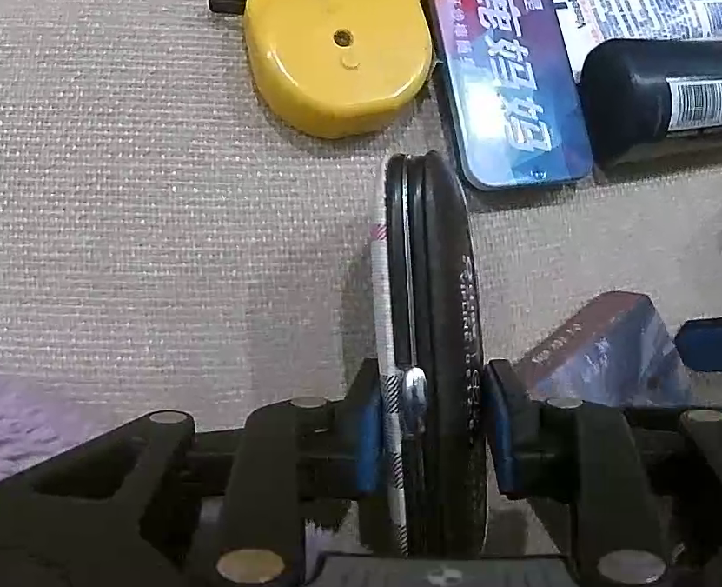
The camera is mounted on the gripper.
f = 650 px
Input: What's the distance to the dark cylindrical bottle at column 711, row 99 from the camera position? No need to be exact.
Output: The dark cylindrical bottle at column 711, row 99 sits about 195 millimetres away.
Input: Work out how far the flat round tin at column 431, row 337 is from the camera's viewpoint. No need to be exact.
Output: 138 millimetres or so.
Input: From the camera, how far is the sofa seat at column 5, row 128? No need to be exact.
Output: Depth: 172 millimetres.
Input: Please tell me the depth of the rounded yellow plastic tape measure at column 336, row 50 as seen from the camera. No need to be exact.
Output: The depth is 188 millimetres.
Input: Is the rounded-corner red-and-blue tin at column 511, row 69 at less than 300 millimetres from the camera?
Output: yes
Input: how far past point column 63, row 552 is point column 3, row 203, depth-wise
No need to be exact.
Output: By about 106 millimetres.
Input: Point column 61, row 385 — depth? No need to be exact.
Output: About 164 millimetres.
